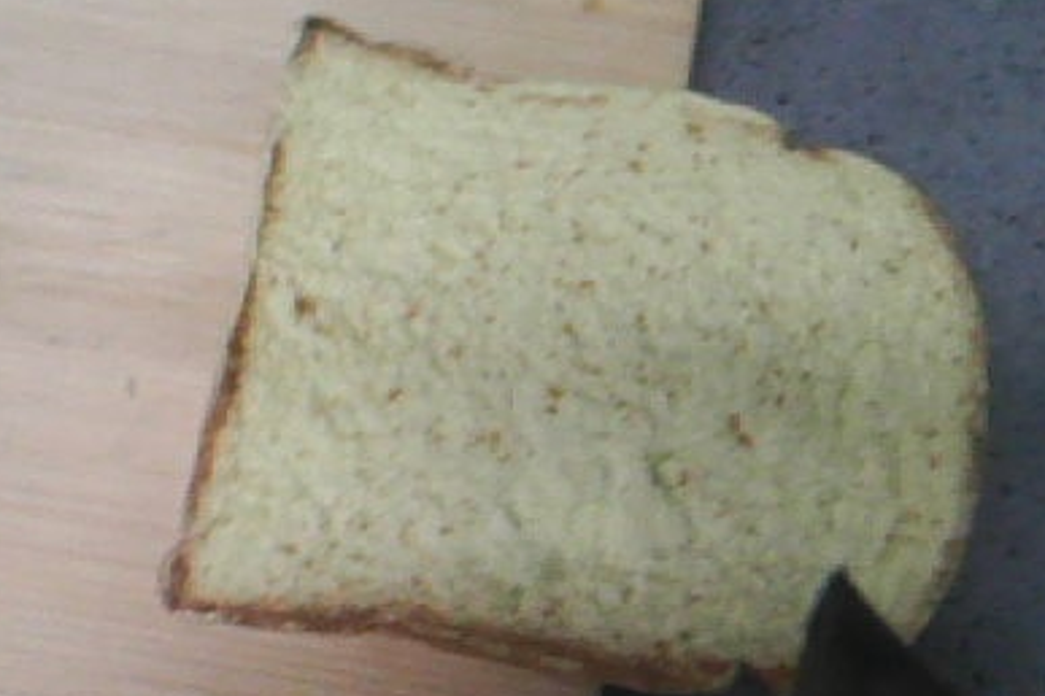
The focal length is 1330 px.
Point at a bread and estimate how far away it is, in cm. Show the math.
Pixel: (600, 362)
Edge pixels: (238, 313), (975, 457)
Apparent span = √((975 - 238)² + (457 - 313)²) = 751 px
Actual span ≈ 13.9 cm
Distance = focal length · actual span / apparent span = 1330 · 13.9 / 751 = 24.6 cm
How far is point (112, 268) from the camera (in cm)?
27.0
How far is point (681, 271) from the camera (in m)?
0.253
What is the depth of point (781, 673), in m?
0.239
